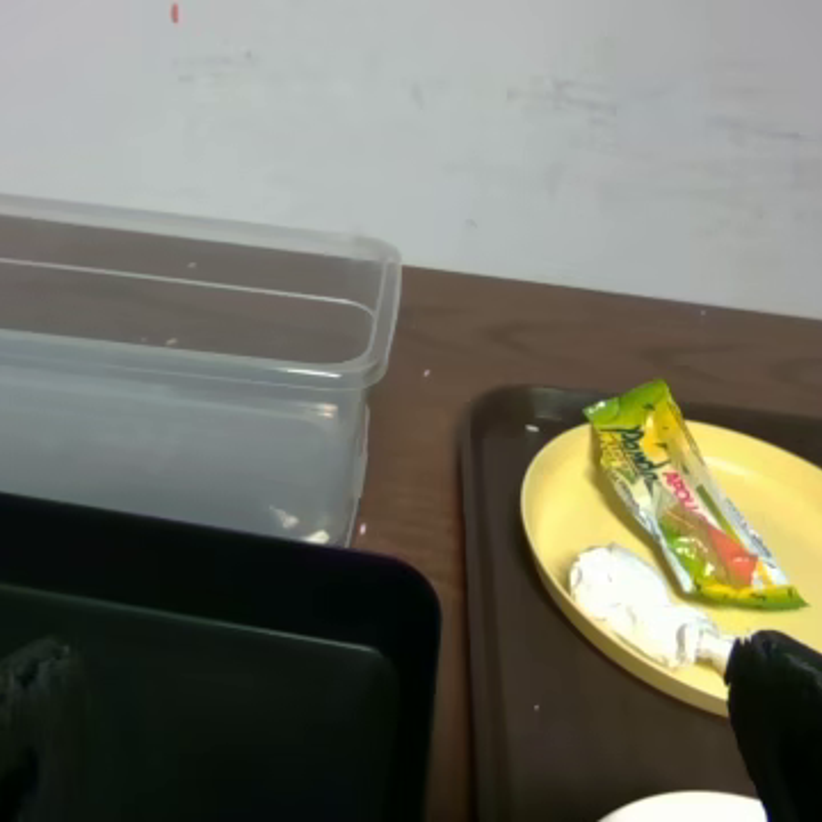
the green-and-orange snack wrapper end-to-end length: 121 millimetres
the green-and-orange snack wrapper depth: 323 millimetres
